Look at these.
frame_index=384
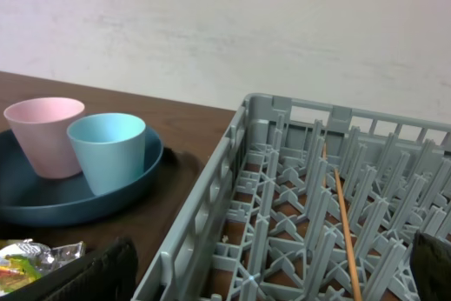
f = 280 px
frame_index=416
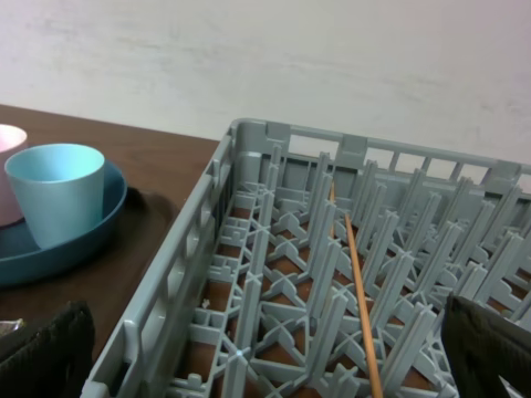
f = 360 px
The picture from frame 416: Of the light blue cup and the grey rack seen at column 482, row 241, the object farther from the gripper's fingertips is the grey rack.
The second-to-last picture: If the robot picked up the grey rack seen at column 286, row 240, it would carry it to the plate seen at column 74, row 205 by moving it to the left in the frame.
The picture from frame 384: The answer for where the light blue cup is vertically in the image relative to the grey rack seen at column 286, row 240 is up.
